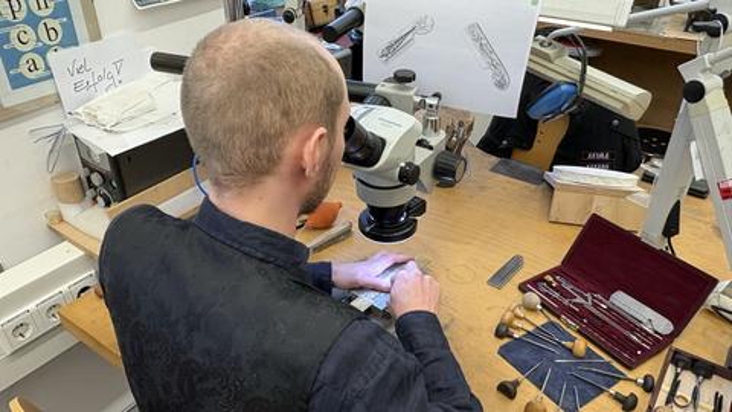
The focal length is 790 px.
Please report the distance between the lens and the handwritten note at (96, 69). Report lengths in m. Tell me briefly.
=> In camera coordinates, the handwritten note at (96, 69) has a depth of 1.68 metres.
